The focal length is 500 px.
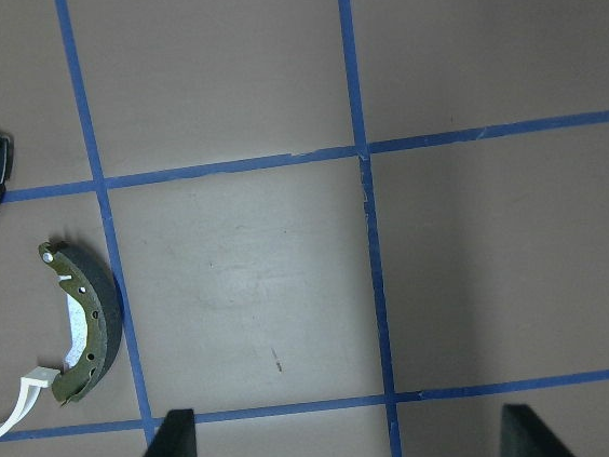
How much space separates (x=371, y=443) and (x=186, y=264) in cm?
25.2

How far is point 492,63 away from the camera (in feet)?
1.397

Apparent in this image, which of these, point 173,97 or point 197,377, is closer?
point 173,97

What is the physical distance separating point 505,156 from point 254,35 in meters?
0.241

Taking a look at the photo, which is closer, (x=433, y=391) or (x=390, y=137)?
(x=390, y=137)

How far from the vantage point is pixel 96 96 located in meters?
0.445

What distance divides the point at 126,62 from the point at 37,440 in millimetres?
384

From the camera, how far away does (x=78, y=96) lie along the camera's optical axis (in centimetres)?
44.6

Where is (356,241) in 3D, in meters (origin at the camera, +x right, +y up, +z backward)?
(0.048, -0.012, -0.457)

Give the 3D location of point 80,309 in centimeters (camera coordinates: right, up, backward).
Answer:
(-20.9, -7.6, -46.6)

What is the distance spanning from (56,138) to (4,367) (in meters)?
0.234

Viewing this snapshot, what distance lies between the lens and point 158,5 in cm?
43.0

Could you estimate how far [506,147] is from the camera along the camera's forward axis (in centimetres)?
43.7

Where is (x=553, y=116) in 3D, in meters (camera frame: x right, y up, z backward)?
(0.214, 0.096, -0.431)

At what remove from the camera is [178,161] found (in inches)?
17.79

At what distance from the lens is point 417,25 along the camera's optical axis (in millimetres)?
423

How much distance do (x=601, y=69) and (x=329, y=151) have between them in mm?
239

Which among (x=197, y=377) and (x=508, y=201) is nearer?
(x=508, y=201)

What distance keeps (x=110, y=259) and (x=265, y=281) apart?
0.480 ft

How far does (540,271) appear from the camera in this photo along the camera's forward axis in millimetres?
454

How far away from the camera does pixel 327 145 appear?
44.3 centimetres
